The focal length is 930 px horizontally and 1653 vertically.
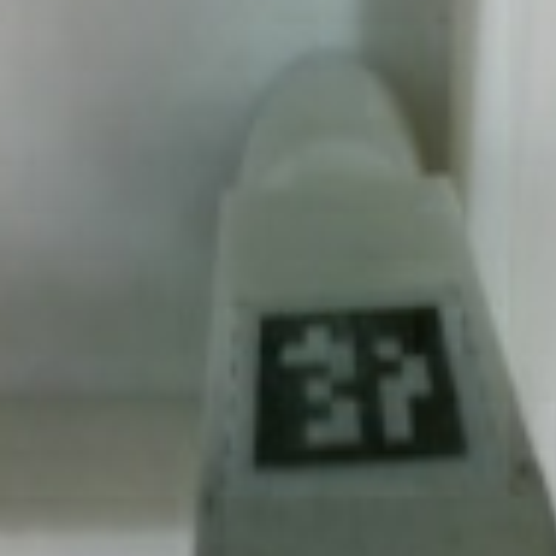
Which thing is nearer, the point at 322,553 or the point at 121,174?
the point at 322,553

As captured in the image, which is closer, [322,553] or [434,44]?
[322,553]

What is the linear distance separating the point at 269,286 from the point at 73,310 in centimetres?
7.5

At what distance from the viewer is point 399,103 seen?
0.509ft

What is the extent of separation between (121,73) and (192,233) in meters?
0.019

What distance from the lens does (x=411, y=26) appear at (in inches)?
6.05

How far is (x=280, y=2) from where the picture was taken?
0.154 metres

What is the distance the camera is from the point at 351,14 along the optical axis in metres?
0.154

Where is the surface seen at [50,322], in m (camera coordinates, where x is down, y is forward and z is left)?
(0.004, 0.166, 0.040)

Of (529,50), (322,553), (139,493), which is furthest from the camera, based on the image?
(139,493)

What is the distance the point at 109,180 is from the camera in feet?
0.528

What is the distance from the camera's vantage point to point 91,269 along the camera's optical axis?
164 millimetres

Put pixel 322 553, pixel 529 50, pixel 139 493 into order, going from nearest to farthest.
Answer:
1. pixel 322 553
2. pixel 529 50
3. pixel 139 493

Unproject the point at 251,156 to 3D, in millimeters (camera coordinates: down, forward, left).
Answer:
(-11, 151, 4)

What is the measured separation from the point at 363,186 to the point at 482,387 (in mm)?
32

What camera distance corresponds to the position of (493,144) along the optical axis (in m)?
0.132

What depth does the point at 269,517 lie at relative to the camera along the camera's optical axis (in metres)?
0.081

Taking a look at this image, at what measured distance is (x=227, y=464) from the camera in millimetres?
85

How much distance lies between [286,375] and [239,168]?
0.070 m

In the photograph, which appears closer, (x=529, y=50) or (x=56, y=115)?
(x=529, y=50)

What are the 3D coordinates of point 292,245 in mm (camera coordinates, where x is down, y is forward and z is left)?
(-2, 104, -2)

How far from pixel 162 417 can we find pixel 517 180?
6.7 cm
